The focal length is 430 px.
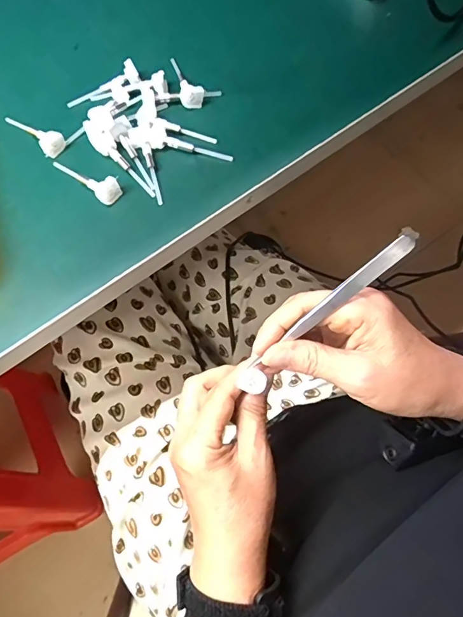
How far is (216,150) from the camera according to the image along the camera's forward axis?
33.8 centimetres

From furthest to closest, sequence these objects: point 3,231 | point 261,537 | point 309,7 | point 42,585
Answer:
point 42,585
point 309,7
point 3,231
point 261,537

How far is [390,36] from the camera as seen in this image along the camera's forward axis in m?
0.377

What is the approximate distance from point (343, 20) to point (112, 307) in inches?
13.84

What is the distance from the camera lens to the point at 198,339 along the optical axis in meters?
0.548

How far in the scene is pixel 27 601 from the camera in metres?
0.855

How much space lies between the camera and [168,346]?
468mm

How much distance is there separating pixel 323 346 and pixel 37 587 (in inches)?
35.81

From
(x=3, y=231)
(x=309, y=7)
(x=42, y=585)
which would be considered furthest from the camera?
(x=42, y=585)

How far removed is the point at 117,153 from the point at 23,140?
86mm

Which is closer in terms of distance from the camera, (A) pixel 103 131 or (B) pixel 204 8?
(A) pixel 103 131

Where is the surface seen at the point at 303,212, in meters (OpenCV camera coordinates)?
(0.183, -0.245, 1.100)

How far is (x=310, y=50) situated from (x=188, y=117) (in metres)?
0.128

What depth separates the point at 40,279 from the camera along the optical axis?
0.996 feet

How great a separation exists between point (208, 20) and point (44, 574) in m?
0.989

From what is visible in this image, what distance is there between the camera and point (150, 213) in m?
0.319

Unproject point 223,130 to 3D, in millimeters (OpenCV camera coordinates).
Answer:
(-6, -142, 345)

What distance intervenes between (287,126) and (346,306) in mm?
169

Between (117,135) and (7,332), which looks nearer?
(7,332)

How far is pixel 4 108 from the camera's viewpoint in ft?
1.220

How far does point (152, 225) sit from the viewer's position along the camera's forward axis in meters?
0.316

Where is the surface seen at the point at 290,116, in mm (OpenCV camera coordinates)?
(48, -155, 350)

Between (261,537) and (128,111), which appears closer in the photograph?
(261,537)
